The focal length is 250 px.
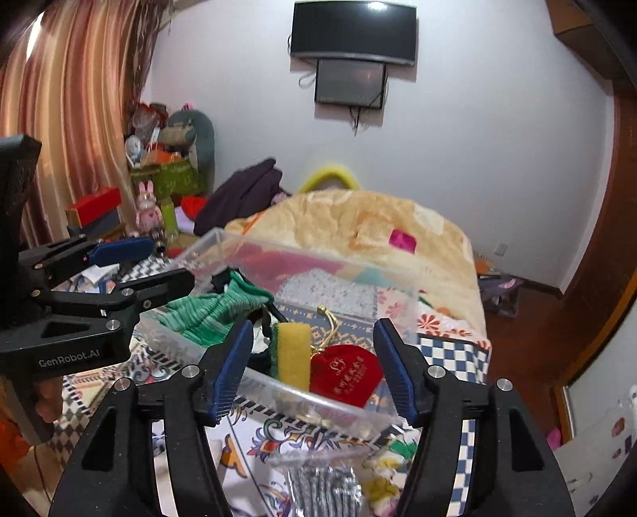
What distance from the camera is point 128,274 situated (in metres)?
0.34

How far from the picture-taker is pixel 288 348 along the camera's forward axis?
0.18m

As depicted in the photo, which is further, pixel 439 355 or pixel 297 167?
pixel 297 167

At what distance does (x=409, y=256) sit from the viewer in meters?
0.62

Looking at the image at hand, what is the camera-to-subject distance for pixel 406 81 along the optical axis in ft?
3.44

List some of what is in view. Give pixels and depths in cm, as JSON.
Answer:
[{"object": "red pouch", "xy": [344, 374], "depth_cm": 20.0}, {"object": "yellow-and-green sponge", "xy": [292, 353], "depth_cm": 17.6}]

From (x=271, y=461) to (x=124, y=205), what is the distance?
6.276 ft

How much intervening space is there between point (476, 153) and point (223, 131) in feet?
5.57

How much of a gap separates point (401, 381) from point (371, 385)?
0.15m

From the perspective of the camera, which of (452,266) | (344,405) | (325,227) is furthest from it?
(325,227)

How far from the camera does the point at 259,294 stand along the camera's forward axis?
258mm

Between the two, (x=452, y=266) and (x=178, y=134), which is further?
(x=178, y=134)

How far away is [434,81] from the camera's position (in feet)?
3.25

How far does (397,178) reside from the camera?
4.571 feet

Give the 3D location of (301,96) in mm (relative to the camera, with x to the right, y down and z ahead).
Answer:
(-59, -1034, 1269)

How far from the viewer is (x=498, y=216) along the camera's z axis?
128.0cm

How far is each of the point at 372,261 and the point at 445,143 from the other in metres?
1.14

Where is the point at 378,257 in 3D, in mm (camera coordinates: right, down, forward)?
(165, -15, 590)
